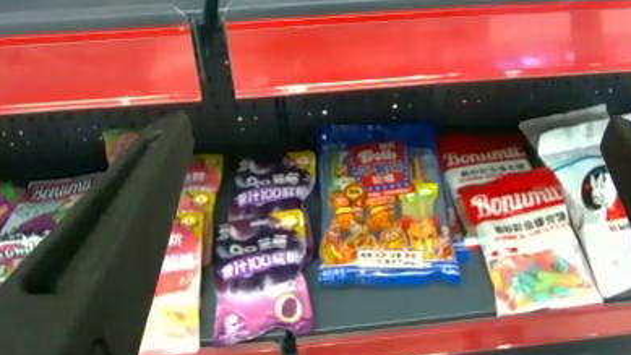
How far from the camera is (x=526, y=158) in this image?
68.3 cm

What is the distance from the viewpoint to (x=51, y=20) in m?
0.280

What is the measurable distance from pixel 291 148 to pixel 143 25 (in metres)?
0.498

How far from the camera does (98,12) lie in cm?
27.9

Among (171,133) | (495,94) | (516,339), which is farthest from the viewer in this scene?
(495,94)

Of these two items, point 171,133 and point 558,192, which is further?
point 558,192

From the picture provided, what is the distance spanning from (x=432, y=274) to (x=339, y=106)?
0.879 feet

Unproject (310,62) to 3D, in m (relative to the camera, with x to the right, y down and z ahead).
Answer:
(-0.002, -0.060, 0.279)

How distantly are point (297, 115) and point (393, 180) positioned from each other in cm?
16.6

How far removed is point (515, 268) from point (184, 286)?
38.1 centimetres

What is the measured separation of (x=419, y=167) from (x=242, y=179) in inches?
9.31

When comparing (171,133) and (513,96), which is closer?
(171,133)

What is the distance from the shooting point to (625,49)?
0.277m

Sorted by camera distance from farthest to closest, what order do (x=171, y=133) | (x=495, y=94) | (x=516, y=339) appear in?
(x=495, y=94) > (x=516, y=339) > (x=171, y=133)

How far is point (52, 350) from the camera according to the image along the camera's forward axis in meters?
0.073

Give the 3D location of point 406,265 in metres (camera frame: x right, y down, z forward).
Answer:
(0.105, 0.100, 0.606)

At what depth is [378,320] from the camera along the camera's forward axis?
595 mm

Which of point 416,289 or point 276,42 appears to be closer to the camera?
point 276,42

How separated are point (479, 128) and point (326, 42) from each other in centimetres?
55.0

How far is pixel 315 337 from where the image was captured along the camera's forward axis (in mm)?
599

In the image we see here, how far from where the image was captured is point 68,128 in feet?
2.598

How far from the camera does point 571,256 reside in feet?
1.998

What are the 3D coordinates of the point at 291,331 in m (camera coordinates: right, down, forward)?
(-0.025, 0.169, 0.597)
